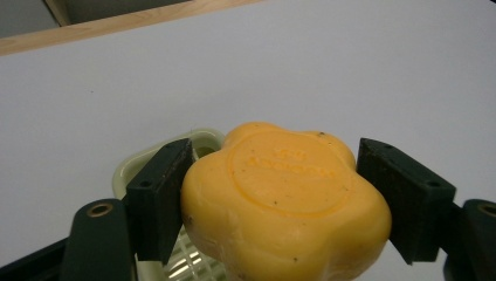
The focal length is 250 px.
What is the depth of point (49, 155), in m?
0.209
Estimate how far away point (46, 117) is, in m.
0.230
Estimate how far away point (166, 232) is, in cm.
7.2
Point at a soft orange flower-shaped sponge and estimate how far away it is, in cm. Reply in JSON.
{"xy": [287, 217], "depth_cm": 6.2}
